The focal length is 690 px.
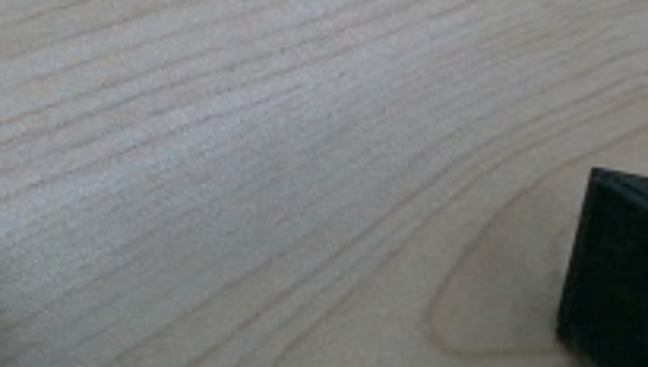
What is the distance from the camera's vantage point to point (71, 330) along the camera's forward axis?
89 millimetres

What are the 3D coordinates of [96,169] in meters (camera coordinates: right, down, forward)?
(-0.035, -0.002, 0.100)

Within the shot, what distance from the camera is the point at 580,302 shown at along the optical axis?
9.8cm

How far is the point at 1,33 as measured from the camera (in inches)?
4.20

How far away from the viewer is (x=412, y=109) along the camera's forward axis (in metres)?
0.115

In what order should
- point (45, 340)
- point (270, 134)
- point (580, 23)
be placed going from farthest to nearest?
1. point (580, 23)
2. point (270, 134)
3. point (45, 340)

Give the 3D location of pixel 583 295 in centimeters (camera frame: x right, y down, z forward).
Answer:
(3.2, 1.4, 9.6)

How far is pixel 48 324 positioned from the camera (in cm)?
8.9

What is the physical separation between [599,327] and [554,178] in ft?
0.095

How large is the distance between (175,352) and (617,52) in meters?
0.090

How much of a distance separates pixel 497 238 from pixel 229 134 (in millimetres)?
43

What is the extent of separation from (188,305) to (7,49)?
0.173 feet

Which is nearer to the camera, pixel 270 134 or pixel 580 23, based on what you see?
pixel 270 134

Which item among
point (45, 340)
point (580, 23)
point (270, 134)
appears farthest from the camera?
point (580, 23)

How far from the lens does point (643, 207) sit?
0.265ft

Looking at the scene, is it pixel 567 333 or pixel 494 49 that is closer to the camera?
pixel 567 333

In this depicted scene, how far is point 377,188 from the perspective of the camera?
108 mm

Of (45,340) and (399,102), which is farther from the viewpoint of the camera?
(399,102)

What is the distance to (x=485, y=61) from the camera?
0.122m

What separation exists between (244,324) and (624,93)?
0.243 ft

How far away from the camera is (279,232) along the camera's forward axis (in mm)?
102

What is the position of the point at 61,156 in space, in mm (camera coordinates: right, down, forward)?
(-40, -4, 100)

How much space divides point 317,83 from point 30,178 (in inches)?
1.90
